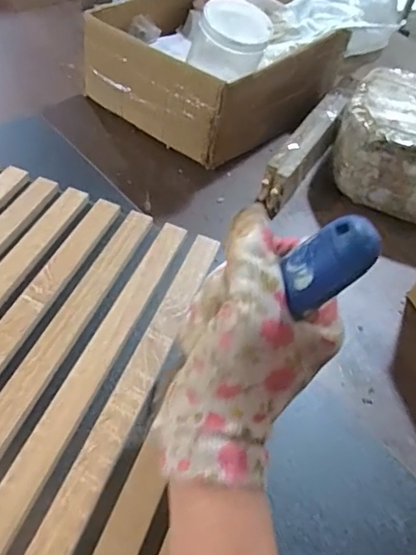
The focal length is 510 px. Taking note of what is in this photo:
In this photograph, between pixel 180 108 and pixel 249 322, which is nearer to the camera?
pixel 249 322

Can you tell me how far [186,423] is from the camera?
0.234 meters

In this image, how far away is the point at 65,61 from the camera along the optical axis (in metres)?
0.774

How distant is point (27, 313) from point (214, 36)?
38.0 cm

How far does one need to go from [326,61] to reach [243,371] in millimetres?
605

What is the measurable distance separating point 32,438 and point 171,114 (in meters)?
0.450

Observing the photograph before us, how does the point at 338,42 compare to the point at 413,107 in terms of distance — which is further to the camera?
the point at 338,42

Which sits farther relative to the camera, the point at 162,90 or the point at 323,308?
the point at 162,90

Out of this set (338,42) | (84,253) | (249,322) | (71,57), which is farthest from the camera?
(71,57)

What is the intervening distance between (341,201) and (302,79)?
18.0cm

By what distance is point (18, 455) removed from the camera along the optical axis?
0.296 metres

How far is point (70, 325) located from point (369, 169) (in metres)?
0.407

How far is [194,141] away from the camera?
638 millimetres

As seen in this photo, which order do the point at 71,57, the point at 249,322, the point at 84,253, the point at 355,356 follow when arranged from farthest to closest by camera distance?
the point at 71,57 > the point at 355,356 > the point at 84,253 > the point at 249,322

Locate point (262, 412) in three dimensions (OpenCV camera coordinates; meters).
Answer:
(0.023, 0.058, 0.234)

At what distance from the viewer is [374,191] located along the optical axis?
61.8cm

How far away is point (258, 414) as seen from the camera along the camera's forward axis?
23.3 centimetres

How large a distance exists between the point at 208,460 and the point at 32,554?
0.380 ft

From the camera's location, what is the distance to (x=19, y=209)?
422 mm

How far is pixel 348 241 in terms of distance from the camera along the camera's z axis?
0.704 feet

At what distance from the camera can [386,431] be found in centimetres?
46.3

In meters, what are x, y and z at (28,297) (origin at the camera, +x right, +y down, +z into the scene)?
(-0.130, 0.015, 0.365)

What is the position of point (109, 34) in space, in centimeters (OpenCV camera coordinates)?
(-12.3, -30.7, 61.5)
